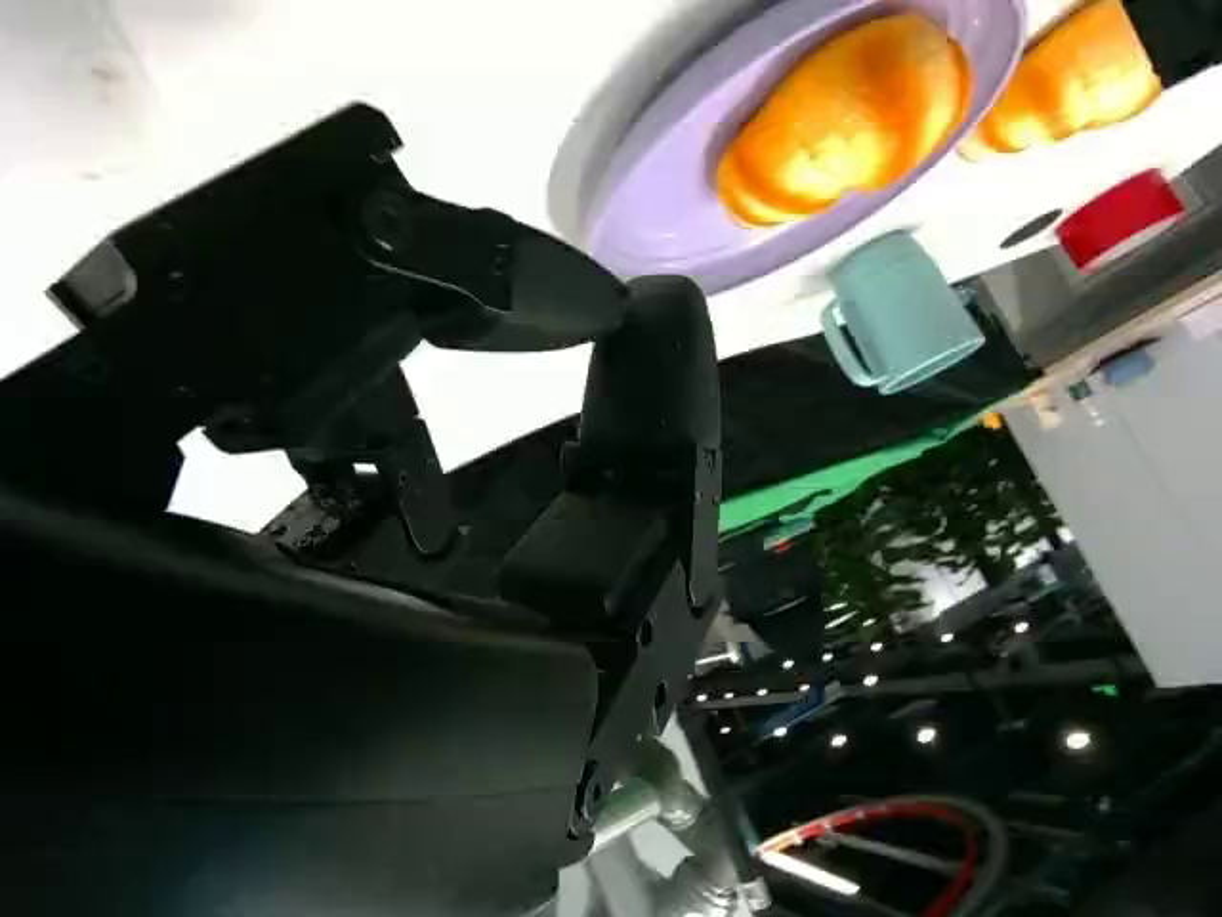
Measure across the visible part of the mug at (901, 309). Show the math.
Actual size ≈ 8.8 cm
Edges: (833, 351), (945, 282)
Size in pixels = √((945 - 833)² + (351 - 282)²) = 132 px
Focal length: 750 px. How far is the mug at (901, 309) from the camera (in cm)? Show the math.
Distance from the camera = focal length · actual size / size in pixels = 750 · 8.8 / 132 = 50.0 cm
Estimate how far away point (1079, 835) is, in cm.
359.3
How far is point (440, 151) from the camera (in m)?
0.246
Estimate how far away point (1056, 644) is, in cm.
437.7
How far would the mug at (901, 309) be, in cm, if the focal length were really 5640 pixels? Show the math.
Distance from the camera = focal length · actual size / size in pixels = 5640 · 8.8 / 132 = 376.0 cm
